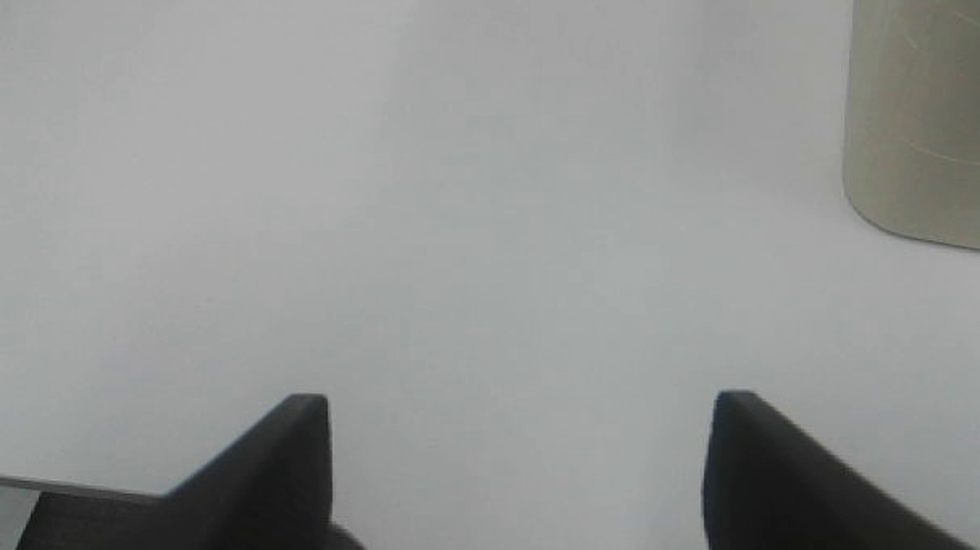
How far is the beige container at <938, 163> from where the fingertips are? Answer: 11.2 in
